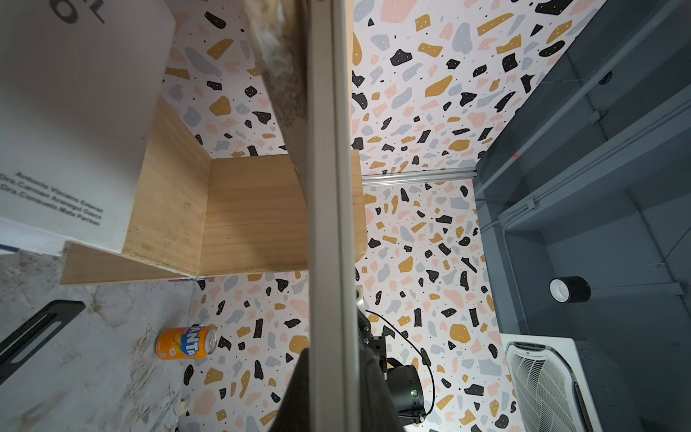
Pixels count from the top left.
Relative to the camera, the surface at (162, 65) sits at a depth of 20.9cm.
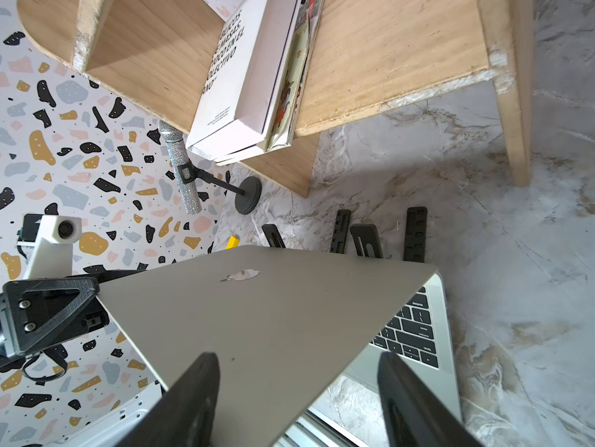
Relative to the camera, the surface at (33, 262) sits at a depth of 24.9cm.
